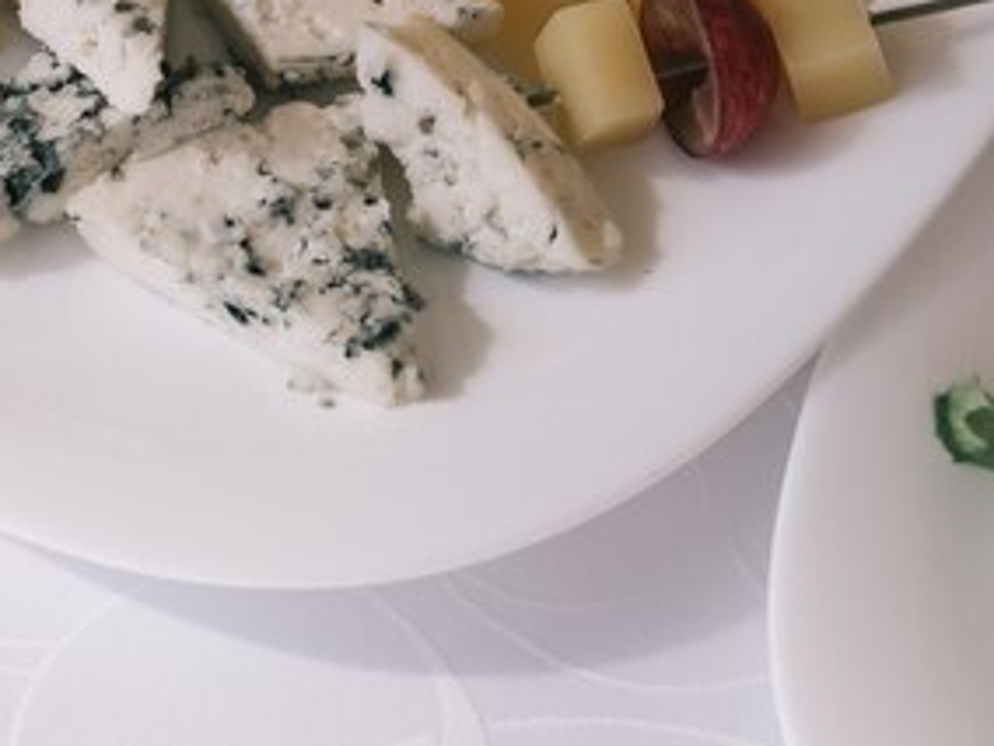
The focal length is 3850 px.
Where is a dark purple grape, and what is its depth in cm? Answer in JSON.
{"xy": [708, 57], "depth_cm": 53.5}
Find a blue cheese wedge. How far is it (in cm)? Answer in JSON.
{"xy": [271, 246], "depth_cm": 53.0}
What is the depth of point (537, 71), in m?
0.558
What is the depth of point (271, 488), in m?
0.510
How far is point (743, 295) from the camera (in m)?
0.524
